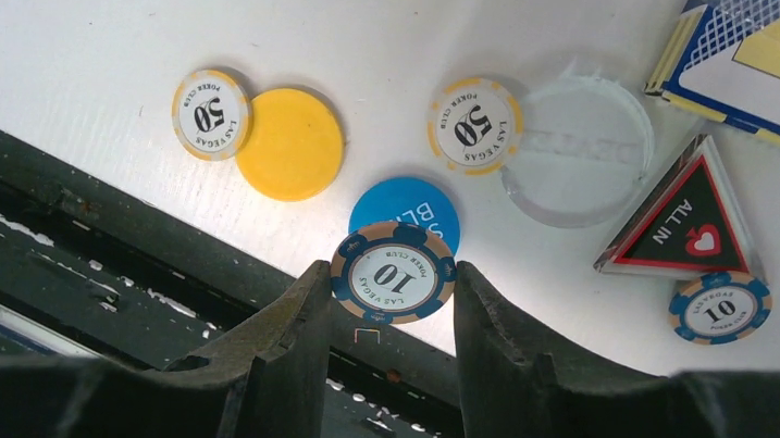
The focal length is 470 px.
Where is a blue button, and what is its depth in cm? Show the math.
Pixel: (404, 199)
Opposite edges: (359, 200), (458, 220)
Size in the image = √((458 - 359)² + (220 - 200)²) = 101 px
Real size ≈ 4.5 cm
Distance from the camera = focal length · real size / size in the image = 470 · 4.5 / 101 = 20.9 cm
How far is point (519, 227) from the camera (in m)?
0.210
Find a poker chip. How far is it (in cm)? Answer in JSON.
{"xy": [394, 270], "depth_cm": 14.5}
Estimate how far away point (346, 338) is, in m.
0.248
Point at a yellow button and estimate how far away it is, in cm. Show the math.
Pixel: (288, 159)
Opposite edges: (277, 199), (307, 94)
Size in the image = √((307 - 277)² + (199 - 94)²) = 109 px
Real size ≈ 4.9 cm
Distance from the camera = focal length · real size / size in the image = 470 · 4.9 / 109 = 21.1 cm
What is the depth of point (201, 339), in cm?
23.7
